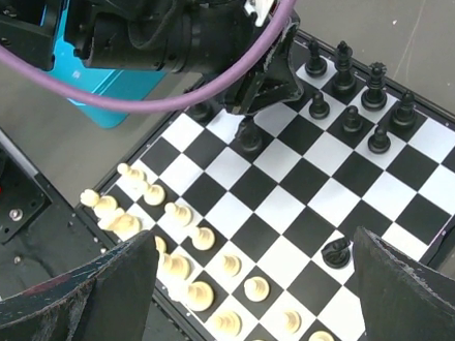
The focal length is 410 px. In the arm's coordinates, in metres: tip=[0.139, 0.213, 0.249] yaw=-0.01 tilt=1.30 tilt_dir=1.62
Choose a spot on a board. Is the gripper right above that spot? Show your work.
Board: at (273, 203)
Where the gripper would land: (308, 310)
Offset right in the picture ≈ -0.029 m
Offset up in the picture ≈ 0.100 m
Picture right, in the arm's axes = (cos(yaw), sin(yaw)) = (cos(-0.01), sin(-0.01)) = (1.000, -0.010)
Picture up, in the arm's axes = (-sin(yaw), cos(yaw)) = (0.010, 1.000)
Move = offset right · picture right + offset up · picture up = -0.029 · (1.000, -0.010) + 0.100 · (0.010, 1.000) = (-0.028, 0.100) m
Target = tip + move = (0.139, 0.213) + (-0.028, 0.100) = (0.111, 0.313) m
Length of the move = √((-0.028)² + 0.100²) = 0.104 m
Lined up (within 0.02 m)? 0.104 ≥ 0.02, so no
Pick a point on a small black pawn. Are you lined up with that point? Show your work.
Small black pawn: at (380, 141)
Where the gripper would land: (308, 310)
Offset right in the picture ≈ 0.074 m
Offset up in the picture ≈ 0.148 m
Picture right, in the arm's axes = (cos(yaw), sin(yaw)) = (cos(-0.01), sin(-0.01)) = (1.000, -0.010)
Picture up, in the arm's axes = (-sin(yaw), cos(yaw)) = (0.010, 1.000)
Move = offset right · picture right + offset up · picture up = 0.074 · (1.000, -0.010) + 0.148 · (0.010, 1.000) = (0.075, 0.147) m
Target = tip + move = (0.139, 0.213) + (0.075, 0.147) = (0.214, 0.360) m
Length of the move = √(0.075² + 0.147²) = 0.165 m
Lined up (within 0.02 m)? 0.165 ≥ 0.02, so no
